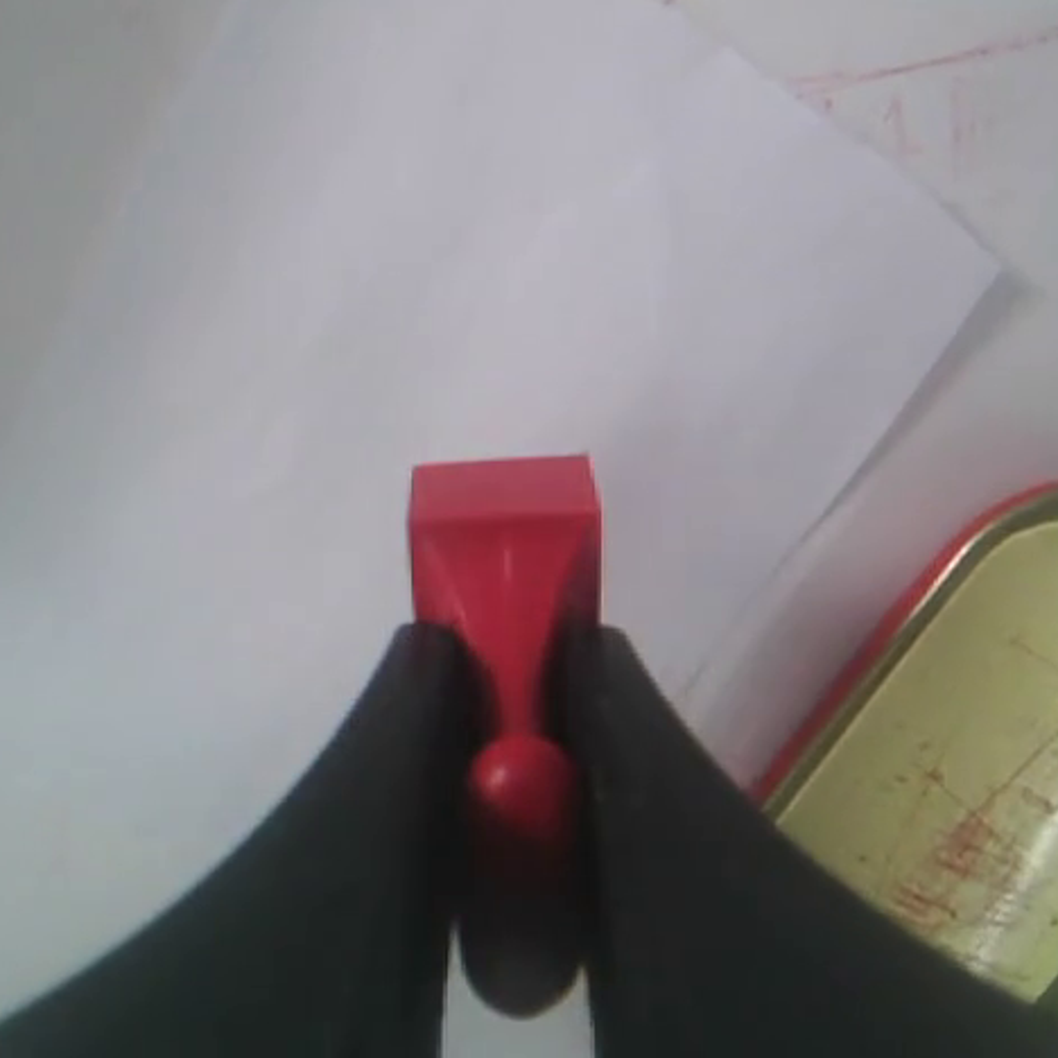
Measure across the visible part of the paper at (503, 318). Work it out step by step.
Physical size ≈ 14.3 cm
Opposite edges: (178, 833), (689, 24)
Apparent size = √((689 − 178)² + (833 − 24)²) = 957 px
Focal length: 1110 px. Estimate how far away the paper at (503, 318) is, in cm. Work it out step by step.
Distance = focal length × physical size ÷ apparent size = 1110 × 14.3 ÷ 957 = 16.6 cm
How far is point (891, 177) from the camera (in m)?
0.160
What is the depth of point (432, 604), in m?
0.106
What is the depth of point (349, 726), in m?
0.095
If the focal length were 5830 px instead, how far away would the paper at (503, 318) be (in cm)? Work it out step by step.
Distance = focal length × physical size ÷ apparent size = 5830 × 14.3 ÷ 957 = 87.1 cm
